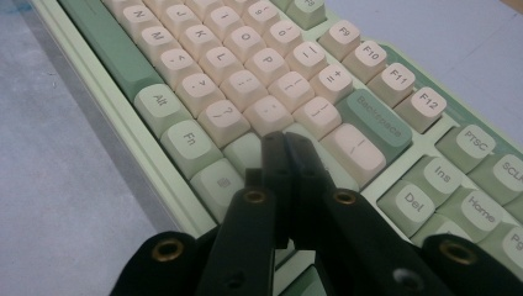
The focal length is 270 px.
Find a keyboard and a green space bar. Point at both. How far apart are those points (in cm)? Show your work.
Keyboard: at (207, 73), depth ~ 13.2 cm
Green space bar: at (130, 68), depth ~ 12.3 cm
Difference across the image ~ 3.4 cm
Depth difference = 13.2 - 12.3 = 0.9 cm
Straight-line distance = sqrt(difference across the image**2 + depth difference**2) = sqrt(3.4**2 + 0.9**2) = 3.5 cm
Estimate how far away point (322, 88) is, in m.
0.131
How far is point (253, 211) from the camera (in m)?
0.066
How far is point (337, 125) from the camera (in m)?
0.126
